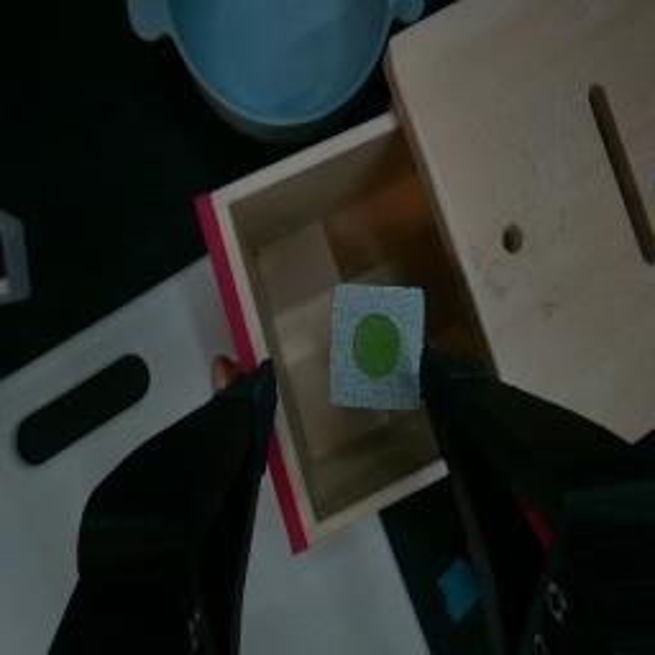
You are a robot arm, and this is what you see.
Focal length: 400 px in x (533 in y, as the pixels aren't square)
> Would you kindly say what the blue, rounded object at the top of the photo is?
It appears to be a blue bowl with small tabs on its sides.
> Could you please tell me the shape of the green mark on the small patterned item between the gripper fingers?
The green mark is an oval.
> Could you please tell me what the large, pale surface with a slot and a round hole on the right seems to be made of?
It seems to be made of wood.
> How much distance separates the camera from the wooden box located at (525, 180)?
16.0 centimeters.
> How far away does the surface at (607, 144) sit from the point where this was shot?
16.6 centimeters.
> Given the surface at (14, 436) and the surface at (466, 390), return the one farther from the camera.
The surface at (14, 436).
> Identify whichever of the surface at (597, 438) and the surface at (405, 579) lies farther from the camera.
The surface at (405, 579).
